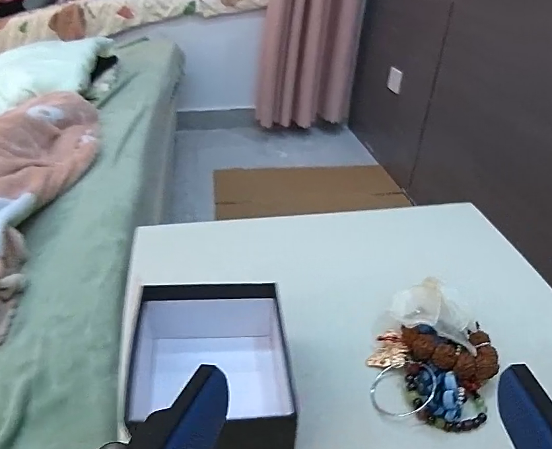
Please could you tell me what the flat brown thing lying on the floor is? A piece of cardboard
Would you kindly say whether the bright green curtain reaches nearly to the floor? The curtain is pink, and it does.
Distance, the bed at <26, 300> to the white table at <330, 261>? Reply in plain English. Straight-line distance, the bed at <26, 300> to the white table at <330, 261>: 32.0 centimeters.
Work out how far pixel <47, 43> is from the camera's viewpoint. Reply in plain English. Pixel <47, 43> is at a depth of 90.6 centimeters.
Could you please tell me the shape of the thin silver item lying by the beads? A round ring
